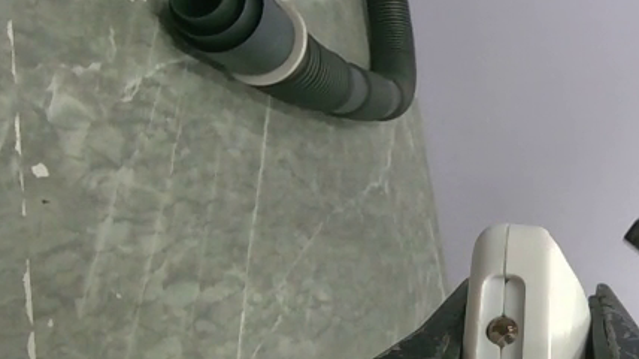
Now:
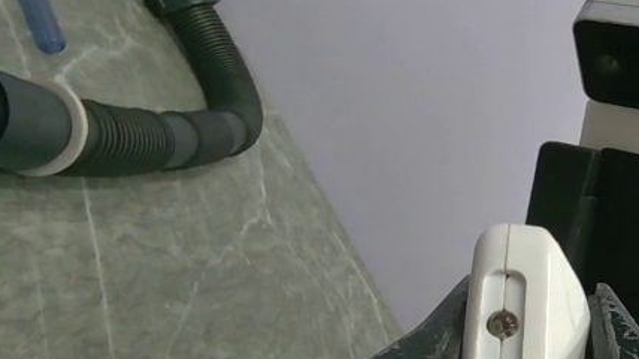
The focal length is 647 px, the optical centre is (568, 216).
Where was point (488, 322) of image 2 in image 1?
moved
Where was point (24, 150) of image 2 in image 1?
[251, 57]
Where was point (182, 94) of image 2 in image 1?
[355, 52]
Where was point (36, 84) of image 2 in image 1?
[278, 5]
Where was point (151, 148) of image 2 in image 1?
[335, 90]
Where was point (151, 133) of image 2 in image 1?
[339, 77]
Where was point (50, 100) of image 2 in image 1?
[285, 22]
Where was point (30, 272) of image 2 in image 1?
[214, 164]
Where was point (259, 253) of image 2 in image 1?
[371, 215]
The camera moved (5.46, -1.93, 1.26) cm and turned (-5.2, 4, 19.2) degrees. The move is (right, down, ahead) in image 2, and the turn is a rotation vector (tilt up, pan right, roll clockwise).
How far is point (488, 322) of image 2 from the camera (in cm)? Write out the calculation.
In image 1: it moved, so can't triangulate
Depth by eye ~ 10.4 cm
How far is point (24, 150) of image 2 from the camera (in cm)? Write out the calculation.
In image 1: (251, 57)
Lens distortion: too large to triangulate
Depth by eye ~ 33.7 cm
